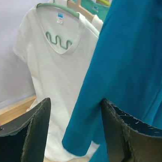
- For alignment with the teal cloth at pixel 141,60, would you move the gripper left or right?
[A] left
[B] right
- B
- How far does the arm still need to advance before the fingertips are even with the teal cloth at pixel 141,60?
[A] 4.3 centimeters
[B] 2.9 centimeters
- B
